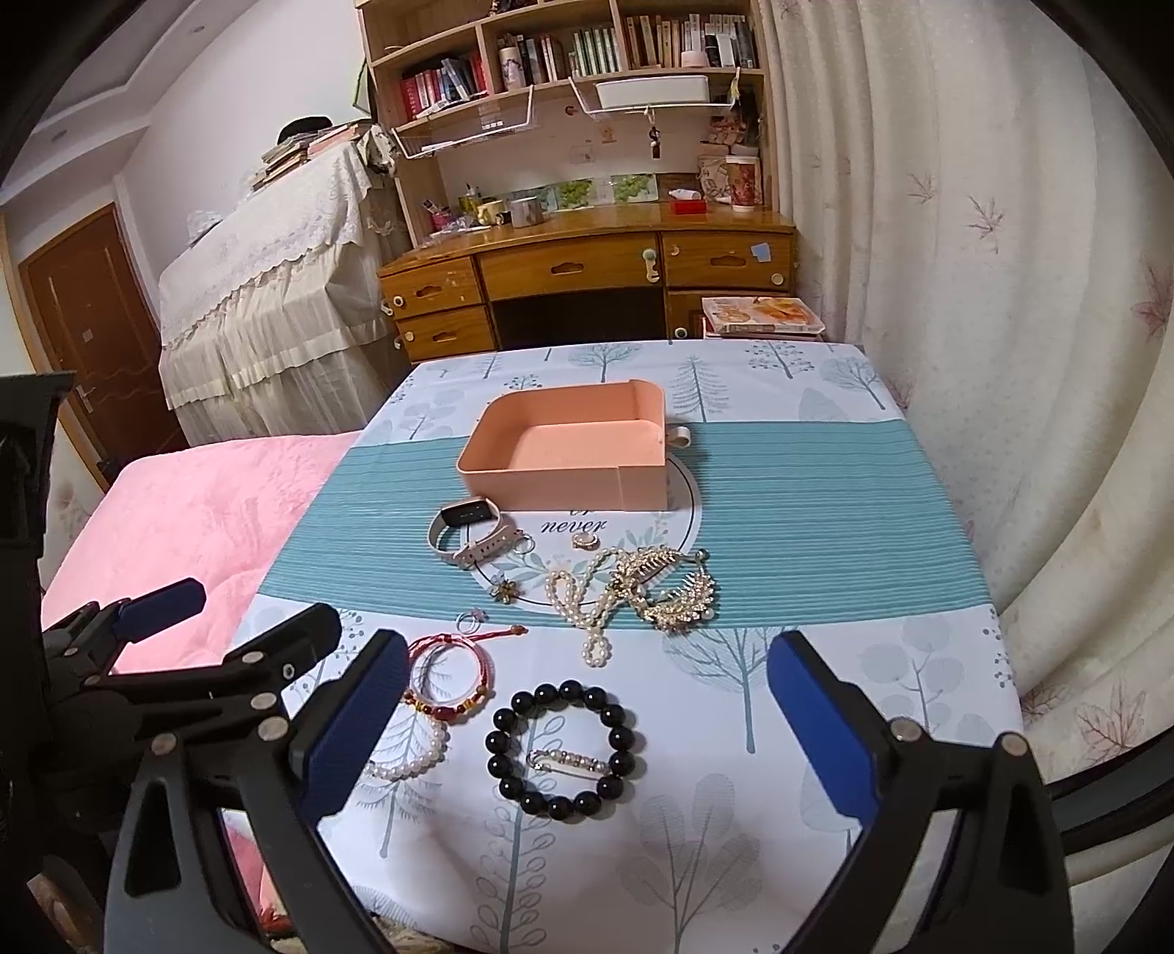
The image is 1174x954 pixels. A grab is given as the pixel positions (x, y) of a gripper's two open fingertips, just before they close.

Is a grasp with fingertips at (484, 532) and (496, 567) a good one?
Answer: Yes

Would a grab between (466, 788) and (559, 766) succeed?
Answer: Yes

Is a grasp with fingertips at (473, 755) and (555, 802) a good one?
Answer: No

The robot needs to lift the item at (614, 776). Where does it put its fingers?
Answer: [[505, 693], [533, 826]]

